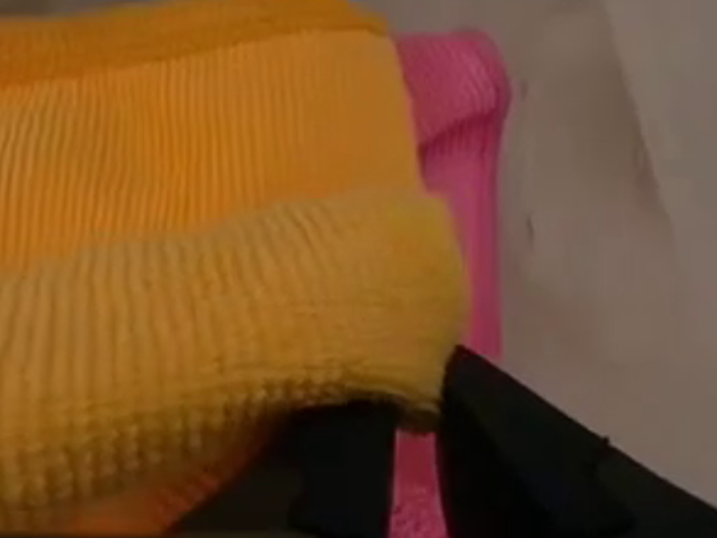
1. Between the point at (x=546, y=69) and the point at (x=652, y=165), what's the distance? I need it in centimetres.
3.4 centimetres
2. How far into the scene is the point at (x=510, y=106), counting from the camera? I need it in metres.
0.190 metres
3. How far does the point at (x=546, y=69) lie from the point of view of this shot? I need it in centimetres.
19.3 centimetres
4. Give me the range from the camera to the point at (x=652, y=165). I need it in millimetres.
186 millimetres
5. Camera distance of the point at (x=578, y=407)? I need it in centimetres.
17.1 centimetres
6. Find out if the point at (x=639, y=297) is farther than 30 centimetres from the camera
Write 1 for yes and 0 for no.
0
